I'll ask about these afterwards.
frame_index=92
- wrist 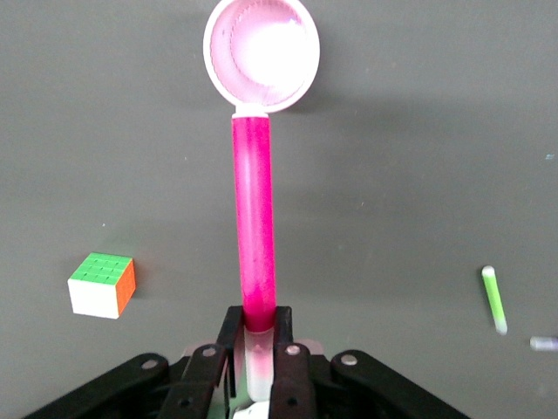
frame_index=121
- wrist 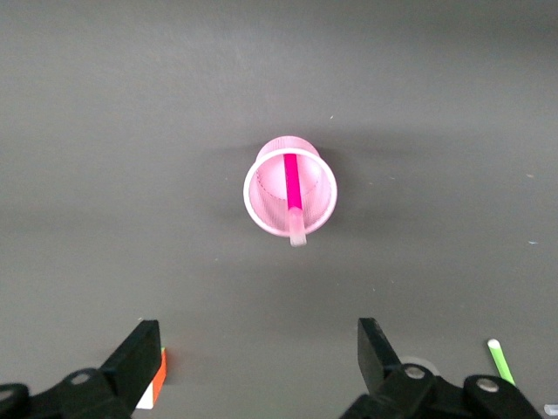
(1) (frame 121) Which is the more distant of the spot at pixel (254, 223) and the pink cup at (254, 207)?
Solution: The spot at pixel (254, 223)
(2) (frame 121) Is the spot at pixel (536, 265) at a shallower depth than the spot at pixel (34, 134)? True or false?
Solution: False
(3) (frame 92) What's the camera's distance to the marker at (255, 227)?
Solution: 13.4 centimetres
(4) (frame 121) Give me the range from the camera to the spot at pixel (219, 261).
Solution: 46.4 centimetres
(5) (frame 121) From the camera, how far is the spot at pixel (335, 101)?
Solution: 38.6 centimetres
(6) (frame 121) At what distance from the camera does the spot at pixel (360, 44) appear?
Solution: 36.5 centimetres
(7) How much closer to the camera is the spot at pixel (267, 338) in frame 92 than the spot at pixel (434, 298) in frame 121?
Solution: 33.9 centimetres
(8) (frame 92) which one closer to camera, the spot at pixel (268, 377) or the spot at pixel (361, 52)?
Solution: The spot at pixel (268, 377)
